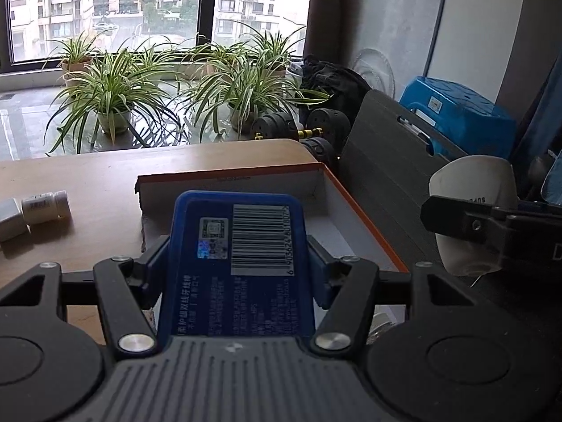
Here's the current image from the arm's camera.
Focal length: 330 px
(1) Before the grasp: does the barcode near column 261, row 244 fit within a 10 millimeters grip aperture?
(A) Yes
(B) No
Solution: (B)
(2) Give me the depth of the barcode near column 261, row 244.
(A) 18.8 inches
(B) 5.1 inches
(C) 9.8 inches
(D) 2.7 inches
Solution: (B)
